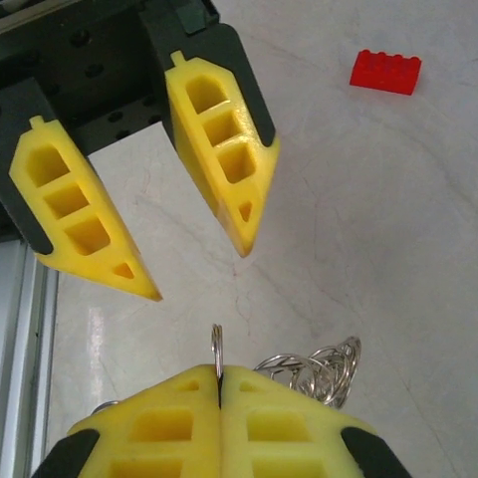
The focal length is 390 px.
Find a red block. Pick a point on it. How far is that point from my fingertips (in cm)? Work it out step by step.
Where the fingertips would meet: pixel (219, 387), depth ≈ 9.3 cm
Red block: pixel (393, 74), depth ≈ 39.0 cm
Forward = object depth - fingertip depth = 39.0 - 9.3 = 29.7 cm
Right of the fingertips ≈ 18.0 cm
Down from the fingertips ≈ -20.2 cm
Straight-line distance = √(forward² + right² + down²) = √(29.7² + 18.0² + (-20.2)²) = 40.2 cm
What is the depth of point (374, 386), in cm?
26.8
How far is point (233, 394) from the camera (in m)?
0.076
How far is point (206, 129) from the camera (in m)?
0.122
